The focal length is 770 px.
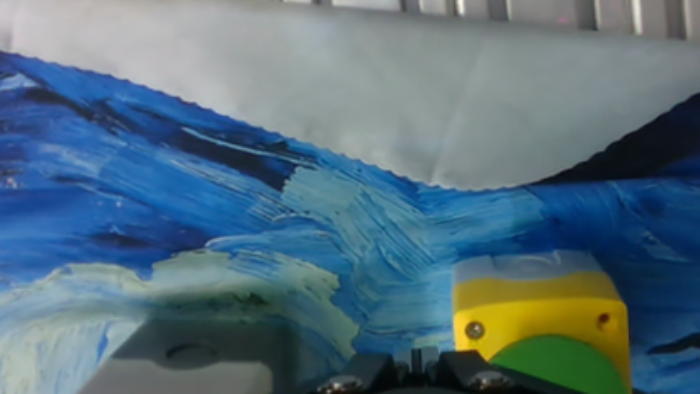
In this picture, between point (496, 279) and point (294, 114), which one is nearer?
point (496, 279)

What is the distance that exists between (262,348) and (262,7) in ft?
0.510

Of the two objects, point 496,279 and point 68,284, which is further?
point 68,284

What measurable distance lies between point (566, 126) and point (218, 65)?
0.161 m

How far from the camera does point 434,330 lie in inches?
14.98

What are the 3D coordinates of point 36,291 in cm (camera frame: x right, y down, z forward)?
(-15.0, 4.5, 39.4)

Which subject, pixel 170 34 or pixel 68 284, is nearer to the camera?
pixel 170 34

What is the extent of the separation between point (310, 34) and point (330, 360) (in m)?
0.160

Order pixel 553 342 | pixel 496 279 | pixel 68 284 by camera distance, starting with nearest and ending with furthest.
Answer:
pixel 553 342, pixel 496 279, pixel 68 284

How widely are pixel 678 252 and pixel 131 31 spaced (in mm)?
273

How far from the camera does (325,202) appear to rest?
0.371 metres

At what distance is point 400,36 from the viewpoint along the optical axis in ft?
1.107

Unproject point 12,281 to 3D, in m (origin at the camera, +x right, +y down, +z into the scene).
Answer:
(-0.162, 0.040, 0.395)

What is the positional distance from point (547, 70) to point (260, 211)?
0.495 ft

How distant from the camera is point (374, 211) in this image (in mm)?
369

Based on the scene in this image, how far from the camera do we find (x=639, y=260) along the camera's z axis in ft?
1.181

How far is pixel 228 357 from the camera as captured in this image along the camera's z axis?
1.162ft

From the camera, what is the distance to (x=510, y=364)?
28.8 centimetres

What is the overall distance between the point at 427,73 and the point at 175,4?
115 mm

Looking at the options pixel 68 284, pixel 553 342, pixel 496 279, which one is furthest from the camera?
pixel 68 284

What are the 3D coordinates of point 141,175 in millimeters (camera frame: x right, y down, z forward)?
(-98, -10, 376)

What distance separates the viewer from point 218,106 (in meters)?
0.364

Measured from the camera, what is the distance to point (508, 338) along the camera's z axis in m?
0.305
